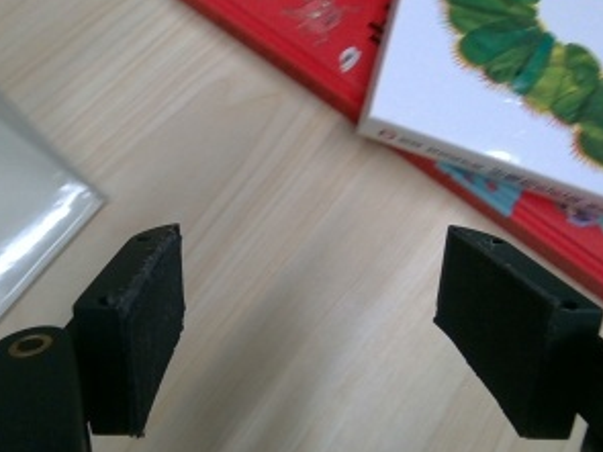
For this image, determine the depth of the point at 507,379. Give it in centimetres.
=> That's 8.1 cm.
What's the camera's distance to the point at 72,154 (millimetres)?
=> Its depth is about 170 mm.
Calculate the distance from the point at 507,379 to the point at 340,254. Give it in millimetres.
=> Around 102 mm.
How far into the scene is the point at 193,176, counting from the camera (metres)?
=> 0.177 m.
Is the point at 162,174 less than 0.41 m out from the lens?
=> Yes.
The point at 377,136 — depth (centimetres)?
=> Close to 17.8 cm.
